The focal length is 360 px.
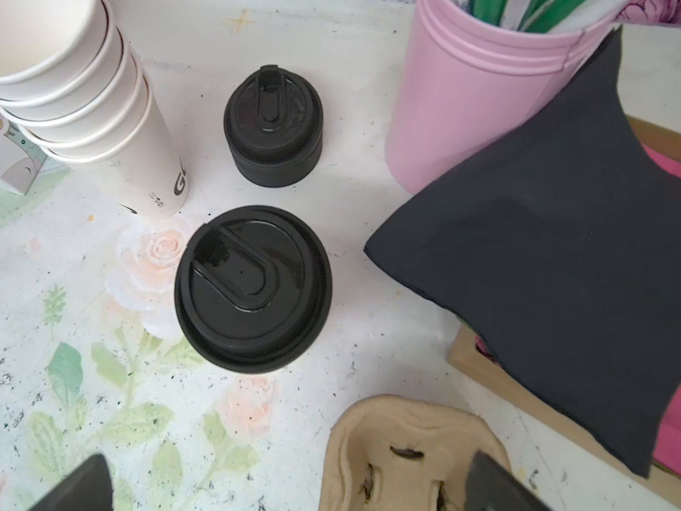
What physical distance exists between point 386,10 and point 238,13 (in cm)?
16.9

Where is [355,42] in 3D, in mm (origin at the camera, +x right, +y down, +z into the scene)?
(12, -214, 402)

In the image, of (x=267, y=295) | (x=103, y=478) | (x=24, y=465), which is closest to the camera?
(x=103, y=478)

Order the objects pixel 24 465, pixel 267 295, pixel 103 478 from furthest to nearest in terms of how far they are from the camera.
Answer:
pixel 24 465 → pixel 267 295 → pixel 103 478

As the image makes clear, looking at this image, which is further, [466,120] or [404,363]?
[404,363]

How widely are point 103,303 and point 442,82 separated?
0.312 metres

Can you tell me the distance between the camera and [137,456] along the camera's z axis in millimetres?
260

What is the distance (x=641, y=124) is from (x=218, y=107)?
1.195 feet

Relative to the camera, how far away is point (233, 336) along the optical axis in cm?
17.5

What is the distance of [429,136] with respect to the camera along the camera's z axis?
0.282 meters

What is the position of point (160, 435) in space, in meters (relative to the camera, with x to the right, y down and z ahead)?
(-0.143, 0.133, 0.265)

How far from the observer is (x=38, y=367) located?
0.903 ft

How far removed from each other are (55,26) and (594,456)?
1.436ft

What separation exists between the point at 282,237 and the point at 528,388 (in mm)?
176

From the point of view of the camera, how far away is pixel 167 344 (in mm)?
289

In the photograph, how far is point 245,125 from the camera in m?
0.303

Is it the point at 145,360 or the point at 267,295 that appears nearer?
the point at 267,295

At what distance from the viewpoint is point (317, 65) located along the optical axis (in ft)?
1.281

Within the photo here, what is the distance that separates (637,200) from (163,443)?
1.299ft

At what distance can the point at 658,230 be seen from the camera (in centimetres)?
29.5

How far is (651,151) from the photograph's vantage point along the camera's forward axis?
0.319 meters

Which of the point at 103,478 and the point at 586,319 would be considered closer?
the point at 103,478

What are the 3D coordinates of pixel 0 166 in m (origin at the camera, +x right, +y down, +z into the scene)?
(-0.314, -0.077, 0.293)
